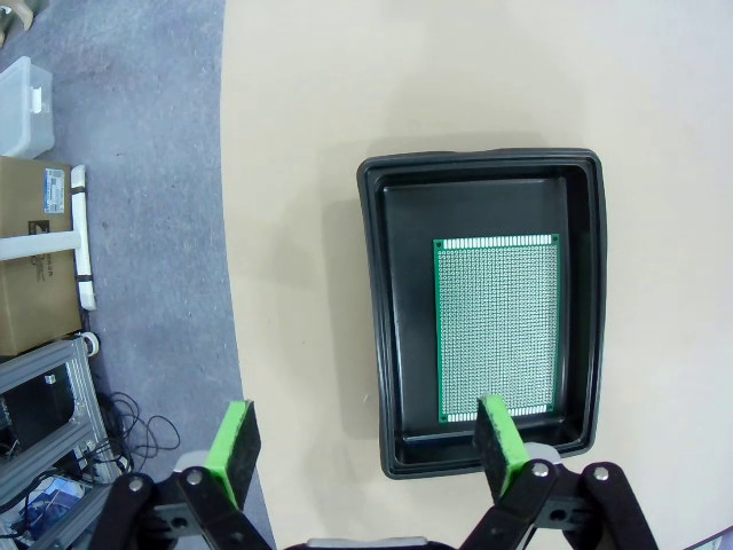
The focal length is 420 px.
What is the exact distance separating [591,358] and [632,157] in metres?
0.135

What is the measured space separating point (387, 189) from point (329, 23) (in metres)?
0.116

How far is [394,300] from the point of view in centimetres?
24.8

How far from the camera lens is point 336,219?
0.801ft

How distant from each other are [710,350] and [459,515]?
0.238 m

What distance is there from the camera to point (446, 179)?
0.745 ft

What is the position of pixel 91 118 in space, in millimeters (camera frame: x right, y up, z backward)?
(-935, 548, -1099)

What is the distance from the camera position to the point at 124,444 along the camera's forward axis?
1.289 meters

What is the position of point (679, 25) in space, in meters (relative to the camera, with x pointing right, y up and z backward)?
(0.242, 0.197, -0.205)

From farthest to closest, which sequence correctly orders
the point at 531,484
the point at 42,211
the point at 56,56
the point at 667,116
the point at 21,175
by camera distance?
the point at 56,56, the point at 42,211, the point at 21,175, the point at 667,116, the point at 531,484

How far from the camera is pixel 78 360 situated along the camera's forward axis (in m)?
1.133

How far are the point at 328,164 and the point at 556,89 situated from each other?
153 mm

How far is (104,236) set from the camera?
45.63 inches

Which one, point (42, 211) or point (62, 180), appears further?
point (62, 180)

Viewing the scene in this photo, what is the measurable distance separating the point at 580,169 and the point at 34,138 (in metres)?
1.527

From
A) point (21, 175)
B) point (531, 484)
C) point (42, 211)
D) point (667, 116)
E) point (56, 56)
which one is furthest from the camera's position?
point (56, 56)

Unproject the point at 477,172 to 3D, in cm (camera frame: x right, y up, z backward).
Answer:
(6.1, 6.0, -21.7)

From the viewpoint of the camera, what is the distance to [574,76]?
8.70 inches

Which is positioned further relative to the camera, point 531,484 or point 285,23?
point 285,23

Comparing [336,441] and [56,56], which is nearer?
[336,441]

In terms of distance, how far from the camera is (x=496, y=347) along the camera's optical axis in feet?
0.820

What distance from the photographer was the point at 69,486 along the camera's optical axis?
1.187 m

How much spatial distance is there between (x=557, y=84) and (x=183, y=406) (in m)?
1.361
